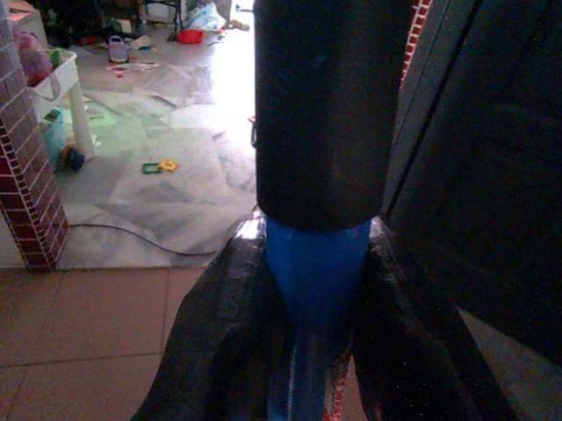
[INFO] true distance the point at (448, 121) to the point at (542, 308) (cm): 55.3
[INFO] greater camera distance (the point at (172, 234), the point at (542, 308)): point at (172, 234)
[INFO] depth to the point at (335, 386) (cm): 9.1
